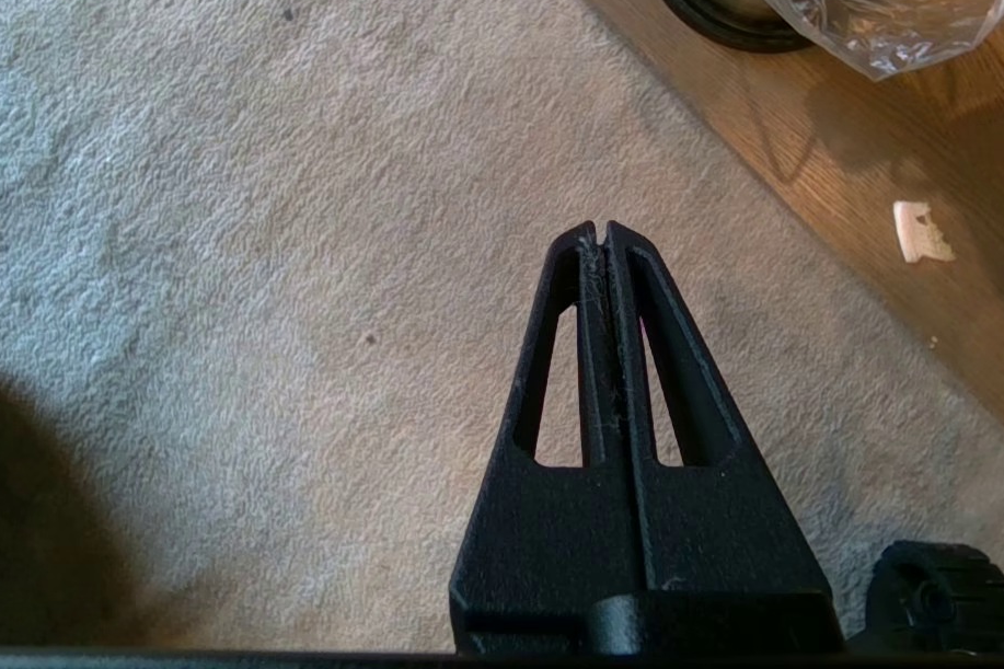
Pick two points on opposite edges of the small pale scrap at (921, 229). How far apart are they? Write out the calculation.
True size ~ 5.0 cm
Endpoints: (915, 202), (929, 258)
Apparent size = sqrt((929 - 915)**2 + (258 - 202)**2) = 58 px
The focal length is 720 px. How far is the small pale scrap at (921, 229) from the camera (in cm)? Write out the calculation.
Depth = focal length * true size / apparent size = 720 * 5.0 / 58 = 62.1 cm
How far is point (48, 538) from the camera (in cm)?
62.3
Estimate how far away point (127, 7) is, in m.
0.593
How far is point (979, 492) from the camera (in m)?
0.632
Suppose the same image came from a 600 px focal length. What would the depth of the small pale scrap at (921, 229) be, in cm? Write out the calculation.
Depth = focal length * true size / apparent size = 600 * 5.0 / 58 = 51.7 cm
